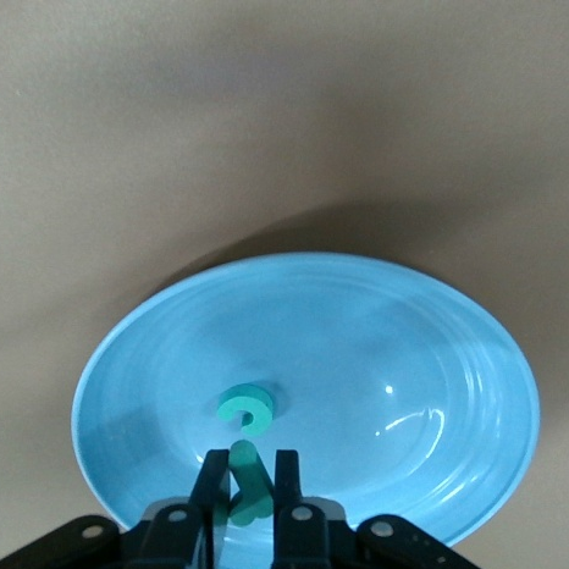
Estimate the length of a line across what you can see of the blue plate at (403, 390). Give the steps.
True span: about 18.0 cm
Edge pixels: (80, 382), (537, 406)
Span in pixels = sqrt((537 - 80)^2 + (406 - 382)^2) = 458 px
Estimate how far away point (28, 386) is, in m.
0.21
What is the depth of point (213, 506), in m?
0.13
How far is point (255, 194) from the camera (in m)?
0.17
